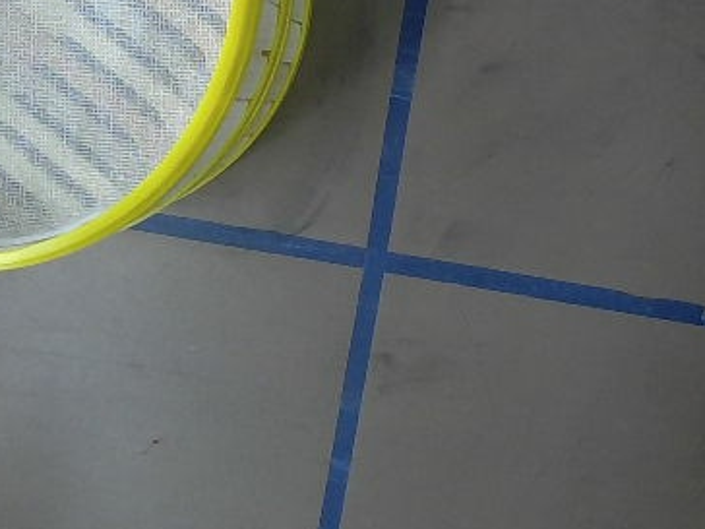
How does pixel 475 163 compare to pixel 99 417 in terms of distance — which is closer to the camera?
pixel 475 163

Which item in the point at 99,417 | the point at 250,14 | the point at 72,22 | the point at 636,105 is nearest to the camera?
the point at 250,14

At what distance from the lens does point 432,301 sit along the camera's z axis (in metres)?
0.424

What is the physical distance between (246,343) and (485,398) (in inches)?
4.63

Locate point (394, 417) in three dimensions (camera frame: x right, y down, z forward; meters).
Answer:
(0.020, 0.074, 0.437)

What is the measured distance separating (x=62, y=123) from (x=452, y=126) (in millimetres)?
170

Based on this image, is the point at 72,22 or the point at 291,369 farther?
the point at 291,369

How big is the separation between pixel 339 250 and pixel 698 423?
0.188 meters

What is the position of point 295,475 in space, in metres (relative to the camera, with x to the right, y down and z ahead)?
(-0.028, 0.104, 0.448)

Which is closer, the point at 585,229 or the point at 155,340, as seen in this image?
the point at 585,229

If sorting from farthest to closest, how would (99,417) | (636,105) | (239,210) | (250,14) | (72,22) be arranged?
(99,417), (239,210), (636,105), (72,22), (250,14)

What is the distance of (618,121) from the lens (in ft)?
1.310

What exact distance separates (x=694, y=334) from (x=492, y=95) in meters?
0.145

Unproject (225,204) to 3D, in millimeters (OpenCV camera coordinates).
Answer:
(-60, -28, 423)

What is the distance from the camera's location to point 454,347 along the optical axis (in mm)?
428

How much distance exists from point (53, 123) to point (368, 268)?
15.9cm

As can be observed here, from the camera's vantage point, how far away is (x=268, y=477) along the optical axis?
17.68 inches

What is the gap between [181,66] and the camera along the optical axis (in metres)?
0.325

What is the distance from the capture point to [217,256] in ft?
1.406

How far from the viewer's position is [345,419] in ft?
1.442

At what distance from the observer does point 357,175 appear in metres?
0.415

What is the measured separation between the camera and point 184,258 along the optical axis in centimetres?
43.0

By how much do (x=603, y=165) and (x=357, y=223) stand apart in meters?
0.116
